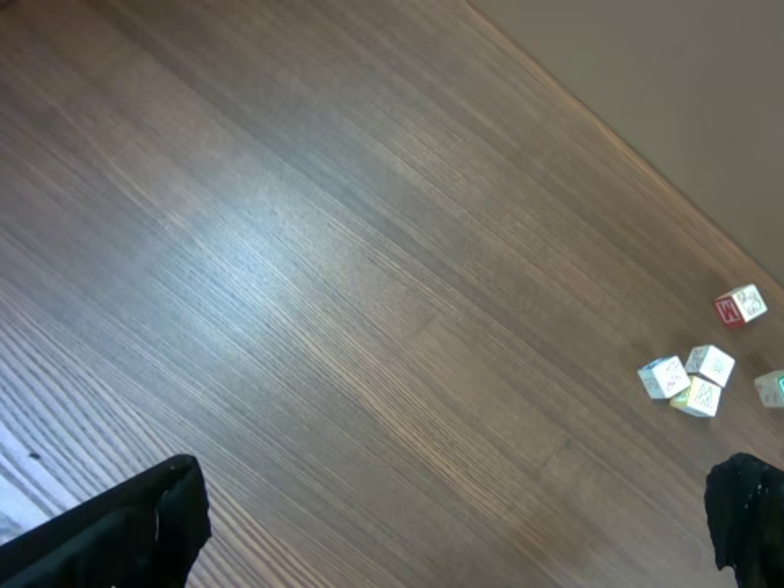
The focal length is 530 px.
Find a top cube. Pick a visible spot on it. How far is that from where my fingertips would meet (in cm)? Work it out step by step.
Where the fingertips would meet: pixel (462, 483), depth ≈ 9.5 cm
Top cube: pixel (739, 304), depth ≈ 52.6 cm
Ahead = object depth - fingertip depth = 52.6 - 9.5 = 43.1 cm
Right of the fingertips ≈ 27.1 cm
Down from the fingertips ≈ -2.5 cm
Straight-line distance = √(ahead² + right² + down²) = √(43.1² + 27.1² + (-2.5)²) = 51.0 cm
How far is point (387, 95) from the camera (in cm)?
52.9
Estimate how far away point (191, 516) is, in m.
0.090
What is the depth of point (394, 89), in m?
0.533
